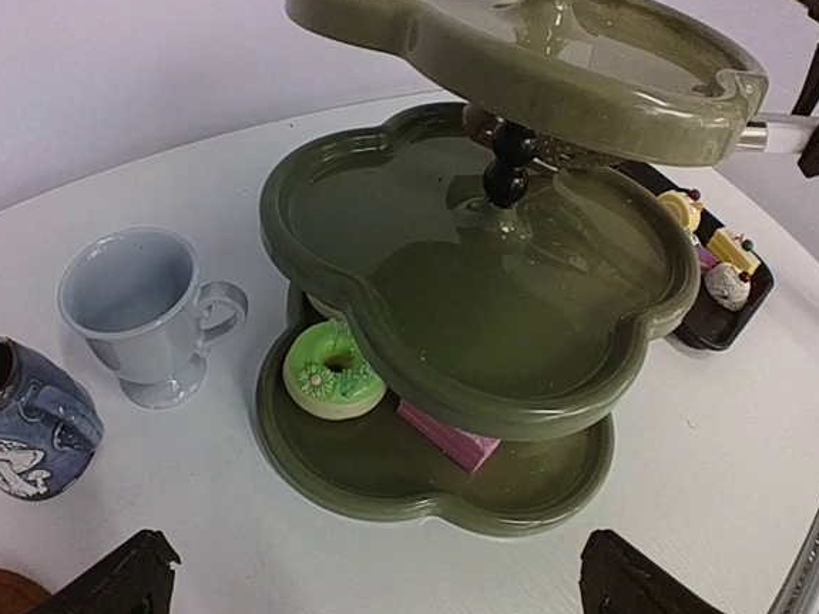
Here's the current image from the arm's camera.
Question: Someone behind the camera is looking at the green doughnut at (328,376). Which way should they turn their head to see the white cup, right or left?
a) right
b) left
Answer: b

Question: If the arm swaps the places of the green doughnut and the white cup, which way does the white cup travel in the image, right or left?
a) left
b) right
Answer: b

